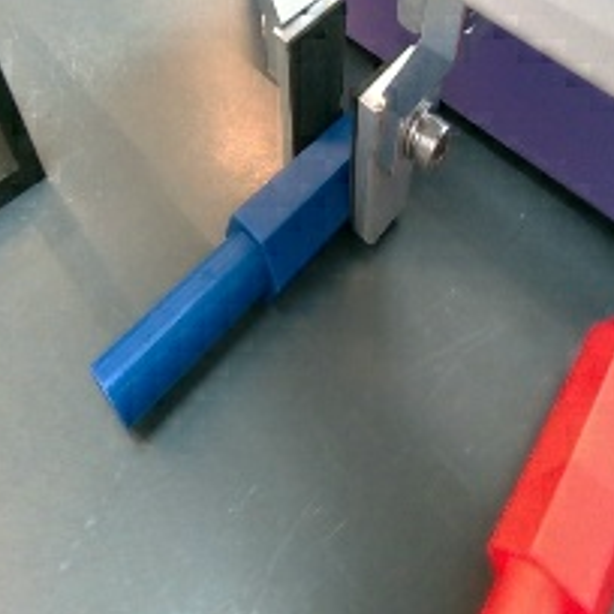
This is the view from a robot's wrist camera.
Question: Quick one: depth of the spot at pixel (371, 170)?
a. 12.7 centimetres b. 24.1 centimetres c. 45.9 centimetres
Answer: a

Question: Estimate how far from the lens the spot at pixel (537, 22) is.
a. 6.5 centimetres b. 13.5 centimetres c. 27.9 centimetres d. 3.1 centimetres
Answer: a

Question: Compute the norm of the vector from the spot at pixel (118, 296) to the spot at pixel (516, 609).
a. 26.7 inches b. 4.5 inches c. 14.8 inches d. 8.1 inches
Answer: b

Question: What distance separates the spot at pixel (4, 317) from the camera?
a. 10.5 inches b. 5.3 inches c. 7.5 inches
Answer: b

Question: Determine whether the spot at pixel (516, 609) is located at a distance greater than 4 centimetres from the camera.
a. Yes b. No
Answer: a

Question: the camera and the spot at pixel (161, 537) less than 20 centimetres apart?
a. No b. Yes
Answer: b

